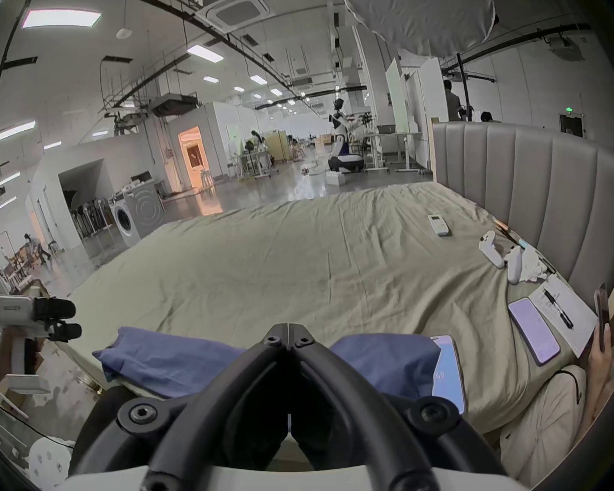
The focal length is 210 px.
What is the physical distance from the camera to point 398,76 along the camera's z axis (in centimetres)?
281.0

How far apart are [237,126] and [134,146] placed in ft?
13.268

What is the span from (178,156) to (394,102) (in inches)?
287.11

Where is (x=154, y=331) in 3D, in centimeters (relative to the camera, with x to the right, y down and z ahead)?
(-36.6, 21.8, 39.8)

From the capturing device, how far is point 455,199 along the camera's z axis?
794 millimetres

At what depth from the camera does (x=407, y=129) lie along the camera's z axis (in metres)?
3.096

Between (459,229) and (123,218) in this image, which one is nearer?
(459,229)

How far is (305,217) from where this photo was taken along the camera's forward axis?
0.925 metres

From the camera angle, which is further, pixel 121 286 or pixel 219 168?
pixel 219 168

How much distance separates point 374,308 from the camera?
41.9 cm

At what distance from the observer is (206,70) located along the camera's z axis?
525.4 centimetres

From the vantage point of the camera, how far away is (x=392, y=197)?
979mm

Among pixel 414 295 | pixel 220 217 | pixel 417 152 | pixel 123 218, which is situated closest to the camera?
pixel 414 295

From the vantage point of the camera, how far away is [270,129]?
6.801 meters

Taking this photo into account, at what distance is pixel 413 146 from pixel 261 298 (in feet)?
15.031

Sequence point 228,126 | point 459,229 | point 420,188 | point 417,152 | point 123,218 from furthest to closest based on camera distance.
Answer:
point 228,126 → point 417,152 → point 123,218 → point 420,188 → point 459,229

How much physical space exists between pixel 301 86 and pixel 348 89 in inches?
68.52

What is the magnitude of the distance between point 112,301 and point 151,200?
2503 millimetres

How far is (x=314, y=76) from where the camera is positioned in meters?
6.011

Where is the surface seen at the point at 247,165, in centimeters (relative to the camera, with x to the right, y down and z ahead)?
(-193.1, -259.9, 637.3)

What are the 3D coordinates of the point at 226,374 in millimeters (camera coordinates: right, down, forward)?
(-28, 47, 63)

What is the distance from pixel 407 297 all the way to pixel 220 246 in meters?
0.701

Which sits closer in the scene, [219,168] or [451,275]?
[451,275]
